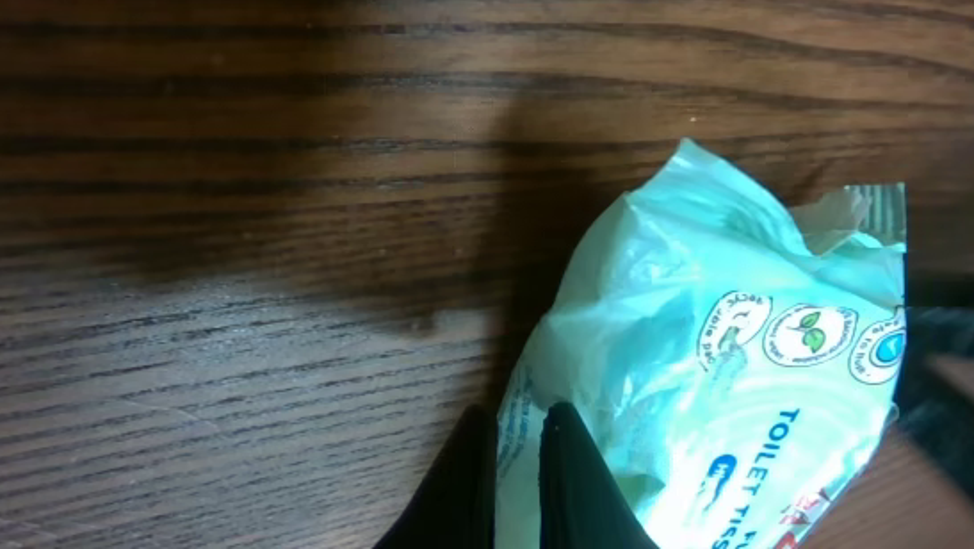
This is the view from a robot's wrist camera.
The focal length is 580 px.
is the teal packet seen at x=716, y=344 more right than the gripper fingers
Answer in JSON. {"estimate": true}
